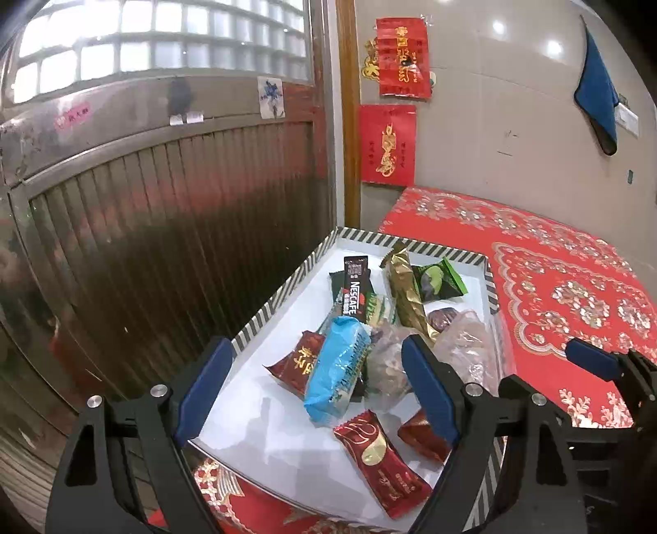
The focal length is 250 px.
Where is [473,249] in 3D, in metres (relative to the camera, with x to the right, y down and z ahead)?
(0.277, -0.036, 0.383)

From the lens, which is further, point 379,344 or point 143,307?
point 143,307

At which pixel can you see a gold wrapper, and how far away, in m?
(407,296), 0.242 m

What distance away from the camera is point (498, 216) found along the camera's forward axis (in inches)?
20.45

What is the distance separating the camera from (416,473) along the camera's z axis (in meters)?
0.125

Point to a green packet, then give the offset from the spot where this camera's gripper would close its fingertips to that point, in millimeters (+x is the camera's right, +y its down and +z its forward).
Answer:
(437, 281), offset (140, -20, 137)

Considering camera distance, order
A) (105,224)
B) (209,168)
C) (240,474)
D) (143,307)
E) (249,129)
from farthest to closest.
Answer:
(249,129)
(209,168)
(143,307)
(105,224)
(240,474)

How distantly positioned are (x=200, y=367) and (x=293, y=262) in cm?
57.0

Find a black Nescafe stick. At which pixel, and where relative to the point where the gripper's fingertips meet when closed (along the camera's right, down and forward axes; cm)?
(356, 288), offset (3.9, -1.7, 11.1)

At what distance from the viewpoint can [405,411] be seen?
0.171 meters

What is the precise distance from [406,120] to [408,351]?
2.455 feet

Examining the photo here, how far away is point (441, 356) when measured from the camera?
0.144m

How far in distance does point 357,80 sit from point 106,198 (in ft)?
2.434

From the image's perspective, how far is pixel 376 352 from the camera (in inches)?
6.90

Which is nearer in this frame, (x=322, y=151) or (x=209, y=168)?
(x=209, y=168)

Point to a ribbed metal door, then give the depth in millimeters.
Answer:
(164, 230), 302 millimeters

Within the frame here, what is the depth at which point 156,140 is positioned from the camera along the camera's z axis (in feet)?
0.794

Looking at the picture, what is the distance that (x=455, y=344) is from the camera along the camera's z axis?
144 mm

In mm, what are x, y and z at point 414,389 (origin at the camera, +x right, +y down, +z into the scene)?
(41, 50, 91)

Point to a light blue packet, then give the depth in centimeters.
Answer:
(339, 370), 15.6 centimeters

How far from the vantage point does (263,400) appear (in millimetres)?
187

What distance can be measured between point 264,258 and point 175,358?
272 mm

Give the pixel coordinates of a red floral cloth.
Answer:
[567,288]
